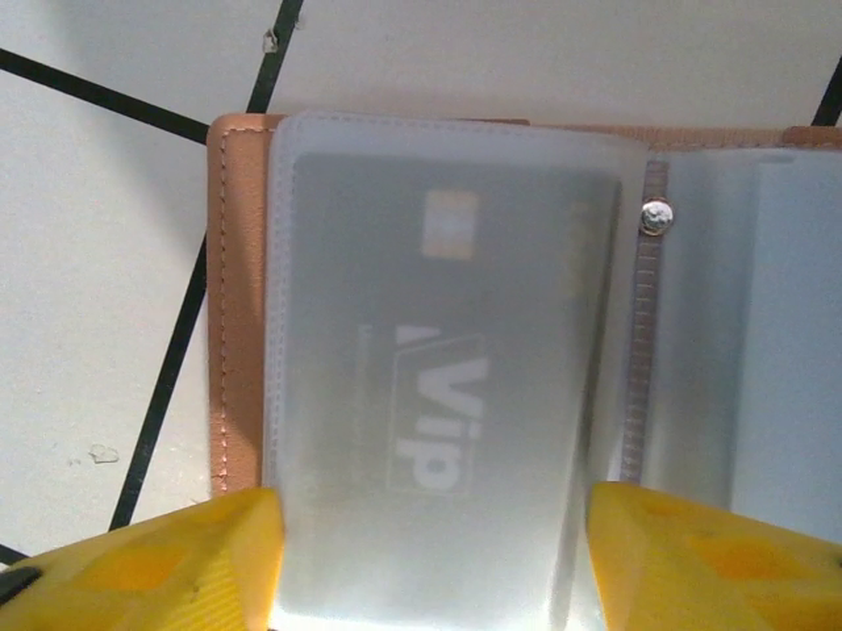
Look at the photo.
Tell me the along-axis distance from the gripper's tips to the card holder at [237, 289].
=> 2.3 cm.
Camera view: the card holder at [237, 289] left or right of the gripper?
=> Left.
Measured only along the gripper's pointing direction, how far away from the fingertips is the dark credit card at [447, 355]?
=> 0.8 cm.
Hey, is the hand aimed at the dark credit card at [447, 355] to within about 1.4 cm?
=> Nope.
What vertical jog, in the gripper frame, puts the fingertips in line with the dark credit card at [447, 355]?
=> Up 2.8 cm.
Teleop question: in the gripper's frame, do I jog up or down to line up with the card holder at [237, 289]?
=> Up.
